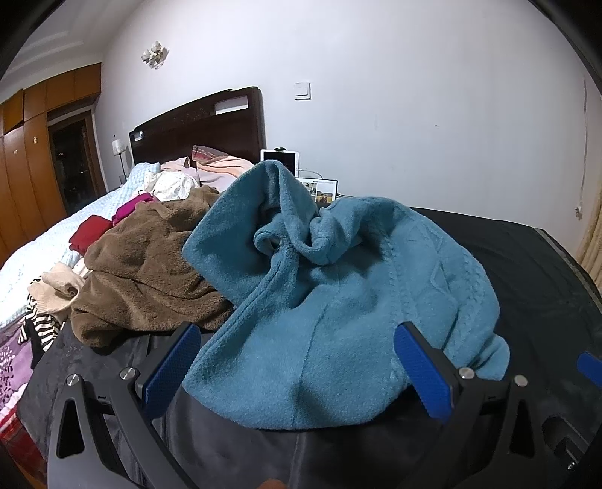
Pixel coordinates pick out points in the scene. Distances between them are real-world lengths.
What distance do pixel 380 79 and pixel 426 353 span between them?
1.08 meters

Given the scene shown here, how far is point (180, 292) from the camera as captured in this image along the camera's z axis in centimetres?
24.4

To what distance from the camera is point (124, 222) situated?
29.1cm

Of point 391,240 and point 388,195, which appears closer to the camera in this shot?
point 391,240

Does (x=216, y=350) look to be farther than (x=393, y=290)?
No

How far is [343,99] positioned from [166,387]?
1134 millimetres

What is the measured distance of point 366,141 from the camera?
0.93m

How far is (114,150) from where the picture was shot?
176.7 centimetres

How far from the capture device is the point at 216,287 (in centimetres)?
24.2

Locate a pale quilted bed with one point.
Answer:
(48,240)

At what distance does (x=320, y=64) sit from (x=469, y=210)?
968 mm

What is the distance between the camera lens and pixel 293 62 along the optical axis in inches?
33.33

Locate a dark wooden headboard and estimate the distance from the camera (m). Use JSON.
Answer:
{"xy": [195, 127], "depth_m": 1.283}

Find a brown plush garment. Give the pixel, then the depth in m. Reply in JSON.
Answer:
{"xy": [150, 263], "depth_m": 0.262}

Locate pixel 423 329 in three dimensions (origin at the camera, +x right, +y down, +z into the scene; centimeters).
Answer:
(10.2, 6.0, 15.9)

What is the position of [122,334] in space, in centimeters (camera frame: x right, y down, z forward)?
(-23.9, 10.9, 23.8)

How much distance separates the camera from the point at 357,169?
1014 millimetres

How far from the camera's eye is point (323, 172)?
43.40 inches

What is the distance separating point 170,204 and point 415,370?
353 millimetres

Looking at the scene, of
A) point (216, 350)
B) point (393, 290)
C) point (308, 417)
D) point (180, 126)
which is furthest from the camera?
point (180, 126)
